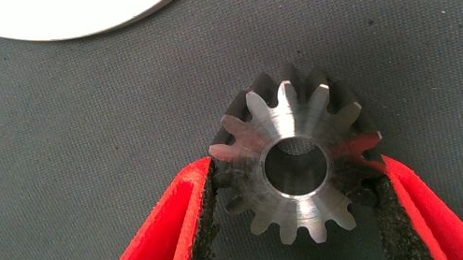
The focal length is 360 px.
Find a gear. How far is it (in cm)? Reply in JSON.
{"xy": [292, 148], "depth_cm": 9.9}
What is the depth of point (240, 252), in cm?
12.0
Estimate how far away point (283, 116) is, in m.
0.084
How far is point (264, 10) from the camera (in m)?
0.103
